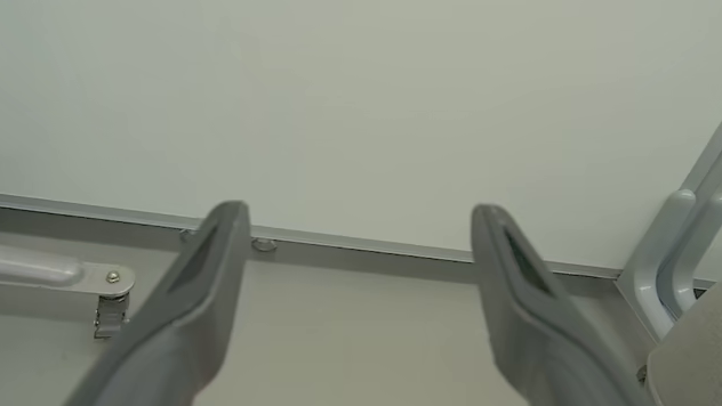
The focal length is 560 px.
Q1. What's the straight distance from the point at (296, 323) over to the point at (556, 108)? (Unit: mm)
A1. 394 mm.

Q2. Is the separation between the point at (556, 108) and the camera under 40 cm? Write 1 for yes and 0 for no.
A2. 0

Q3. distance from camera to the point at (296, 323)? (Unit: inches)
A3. 25.3 in.

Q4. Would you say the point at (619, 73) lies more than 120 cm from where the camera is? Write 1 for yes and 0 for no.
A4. 0

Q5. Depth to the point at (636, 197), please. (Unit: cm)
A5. 74.6 cm.

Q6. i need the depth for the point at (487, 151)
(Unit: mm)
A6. 693 mm.

